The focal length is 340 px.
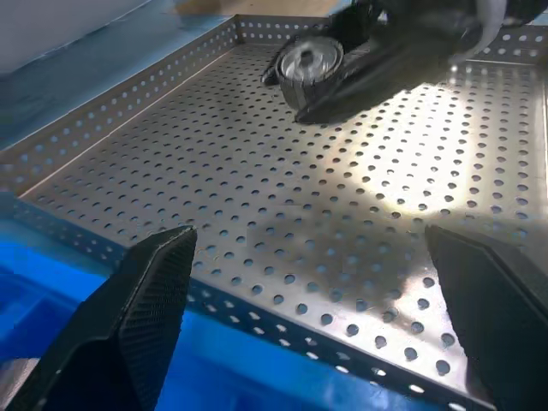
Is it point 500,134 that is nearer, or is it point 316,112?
point 316,112

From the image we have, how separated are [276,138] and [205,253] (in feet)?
0.470

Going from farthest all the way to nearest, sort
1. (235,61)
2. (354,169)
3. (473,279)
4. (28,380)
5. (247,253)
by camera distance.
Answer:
(235,61), (354,169), (247,253), (473,279), (28,380)

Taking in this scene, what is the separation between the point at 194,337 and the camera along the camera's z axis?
0.411ft

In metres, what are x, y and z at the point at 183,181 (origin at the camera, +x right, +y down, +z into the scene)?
(-0.079, -0.024, 0.292)

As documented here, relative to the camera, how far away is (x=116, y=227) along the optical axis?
0.261 metres

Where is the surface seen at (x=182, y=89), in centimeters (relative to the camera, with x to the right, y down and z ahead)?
(-11.8, -15.5, 43.0)

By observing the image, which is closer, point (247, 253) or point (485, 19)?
point (485, 19)

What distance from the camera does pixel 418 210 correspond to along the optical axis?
0.757ft

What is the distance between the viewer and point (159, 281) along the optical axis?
7.6 cm

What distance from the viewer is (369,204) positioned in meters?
0.241

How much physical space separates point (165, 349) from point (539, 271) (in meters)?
0.083

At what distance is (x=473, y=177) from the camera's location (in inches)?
9.71

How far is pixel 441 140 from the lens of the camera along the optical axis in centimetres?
28.2

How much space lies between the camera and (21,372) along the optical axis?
14.4cm

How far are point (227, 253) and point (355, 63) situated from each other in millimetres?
140

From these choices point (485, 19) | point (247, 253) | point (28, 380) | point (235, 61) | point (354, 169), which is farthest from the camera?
point (235, 61)

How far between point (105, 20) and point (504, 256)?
0.831 meters

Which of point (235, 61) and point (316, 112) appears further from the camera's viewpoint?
point (235, 61)

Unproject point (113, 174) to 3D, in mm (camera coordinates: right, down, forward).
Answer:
(-151, -33, 315)

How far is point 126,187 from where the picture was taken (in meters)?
0.297

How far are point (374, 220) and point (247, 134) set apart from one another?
0.528ft

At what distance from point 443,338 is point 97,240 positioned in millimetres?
209
